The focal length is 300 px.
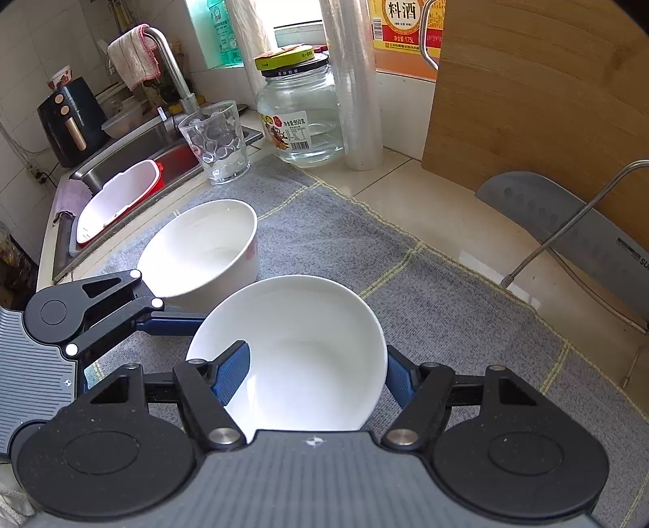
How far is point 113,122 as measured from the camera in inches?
29.03

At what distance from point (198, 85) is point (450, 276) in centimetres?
87.7

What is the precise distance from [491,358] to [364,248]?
0.457ft

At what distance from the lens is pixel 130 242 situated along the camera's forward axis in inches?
13.31

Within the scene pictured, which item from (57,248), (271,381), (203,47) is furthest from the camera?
(203,47)

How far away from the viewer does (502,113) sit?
161mm

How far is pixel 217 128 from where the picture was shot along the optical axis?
12.64 inches

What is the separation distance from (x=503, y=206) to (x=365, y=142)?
0.600 ft

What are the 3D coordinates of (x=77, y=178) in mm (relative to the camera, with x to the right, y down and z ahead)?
(-758, -321, 705)

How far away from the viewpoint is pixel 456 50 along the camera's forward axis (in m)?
0.160

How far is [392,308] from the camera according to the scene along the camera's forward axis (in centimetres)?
22.1

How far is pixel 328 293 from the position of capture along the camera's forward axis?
0.160 m

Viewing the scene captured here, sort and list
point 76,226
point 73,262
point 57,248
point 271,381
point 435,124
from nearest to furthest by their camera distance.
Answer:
point 271,381 → point 435,124 → point 73,262 → point 57,248 → point 76,226

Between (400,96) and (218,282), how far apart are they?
286 mm

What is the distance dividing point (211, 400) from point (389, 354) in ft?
0.260

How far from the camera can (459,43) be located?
0.511ft

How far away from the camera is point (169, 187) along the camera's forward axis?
16.20 inches

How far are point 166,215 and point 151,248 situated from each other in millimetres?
148

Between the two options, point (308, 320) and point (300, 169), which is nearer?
point (308, 320)

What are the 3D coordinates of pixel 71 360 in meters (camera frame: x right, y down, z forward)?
(-0.125, 0.042, 0.114)

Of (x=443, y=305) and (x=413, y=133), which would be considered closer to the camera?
(x=443, y=305)

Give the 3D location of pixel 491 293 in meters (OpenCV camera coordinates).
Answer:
(0.139, 0.012, 0.209)

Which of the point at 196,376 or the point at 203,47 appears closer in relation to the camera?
the point at 196,376
